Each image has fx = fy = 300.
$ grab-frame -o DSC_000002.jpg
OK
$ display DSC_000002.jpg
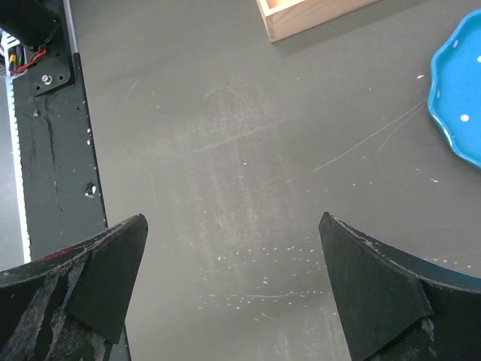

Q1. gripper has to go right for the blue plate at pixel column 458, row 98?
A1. yes

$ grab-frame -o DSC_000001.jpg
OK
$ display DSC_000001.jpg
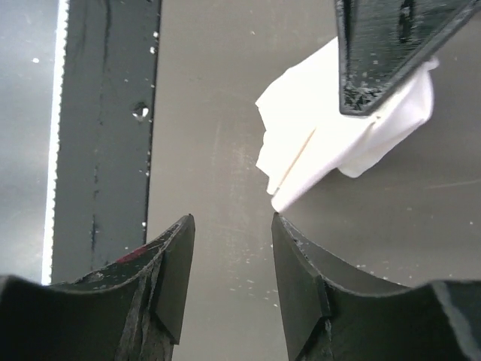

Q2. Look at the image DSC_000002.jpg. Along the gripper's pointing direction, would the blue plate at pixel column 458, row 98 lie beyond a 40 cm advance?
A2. no

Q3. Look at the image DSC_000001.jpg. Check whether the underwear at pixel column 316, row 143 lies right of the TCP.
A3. yes

